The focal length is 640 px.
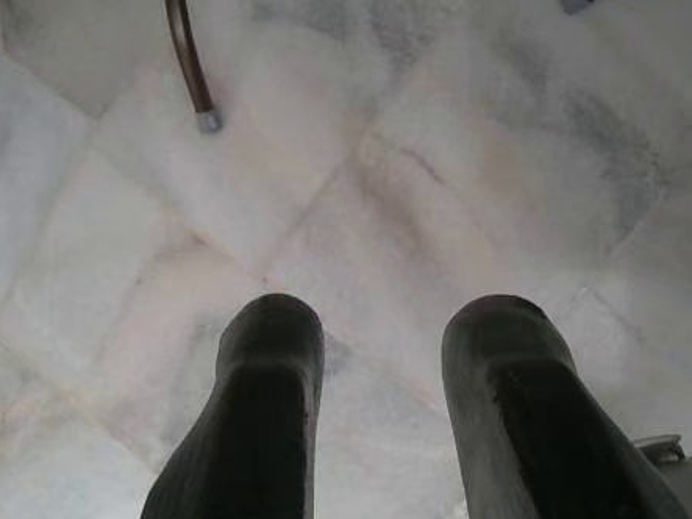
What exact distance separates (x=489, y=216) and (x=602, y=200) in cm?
11.0

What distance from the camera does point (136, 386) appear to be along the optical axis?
0.737m

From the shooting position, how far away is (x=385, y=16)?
2.360ft

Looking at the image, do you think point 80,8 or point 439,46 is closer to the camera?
point 439,46

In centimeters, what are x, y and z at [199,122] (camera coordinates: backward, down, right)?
(-73.6, -15.1, -16.4)

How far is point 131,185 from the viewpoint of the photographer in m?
0.761

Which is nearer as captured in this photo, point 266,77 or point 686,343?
point 686,343

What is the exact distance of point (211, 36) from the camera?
0.759 metres

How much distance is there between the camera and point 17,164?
0.801m

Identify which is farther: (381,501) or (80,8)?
(80,8)

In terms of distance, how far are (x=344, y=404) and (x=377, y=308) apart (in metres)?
0.107

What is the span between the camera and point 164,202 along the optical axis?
749mm

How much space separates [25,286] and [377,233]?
1.415 feet

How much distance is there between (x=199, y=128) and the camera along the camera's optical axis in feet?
2.457

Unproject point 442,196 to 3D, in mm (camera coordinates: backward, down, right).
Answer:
(-684, -65, 100)

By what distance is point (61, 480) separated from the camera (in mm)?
747

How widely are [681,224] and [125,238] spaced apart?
0.593m

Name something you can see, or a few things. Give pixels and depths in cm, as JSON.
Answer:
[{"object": "floor", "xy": [22, 158], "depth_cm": 80.1}]
